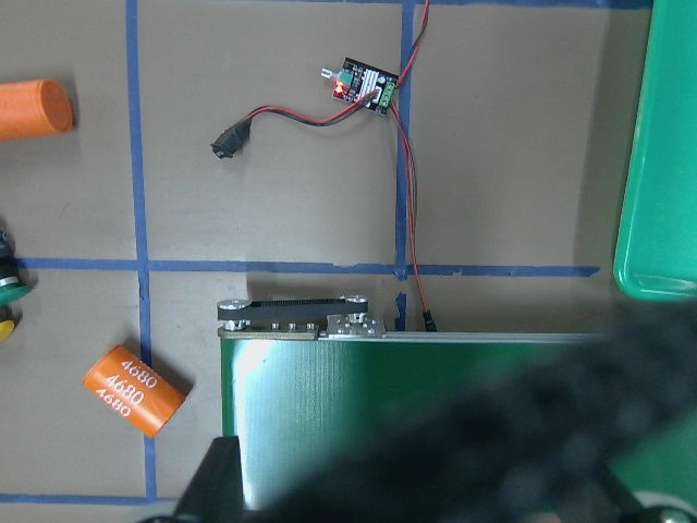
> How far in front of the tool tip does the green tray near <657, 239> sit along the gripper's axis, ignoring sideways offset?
31.0 centimetres.
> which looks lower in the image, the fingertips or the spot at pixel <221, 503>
The spot at pixel <221, 503>.
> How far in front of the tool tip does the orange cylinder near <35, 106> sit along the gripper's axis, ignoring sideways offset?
28.2 centimetres.
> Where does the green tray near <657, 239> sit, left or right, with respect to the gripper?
Right.
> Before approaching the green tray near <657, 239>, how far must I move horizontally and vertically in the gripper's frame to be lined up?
Right by 27.0 centimetres / up by 4.7 centimetres.
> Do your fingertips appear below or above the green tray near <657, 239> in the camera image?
Below.
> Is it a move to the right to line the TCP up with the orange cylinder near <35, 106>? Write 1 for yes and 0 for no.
0
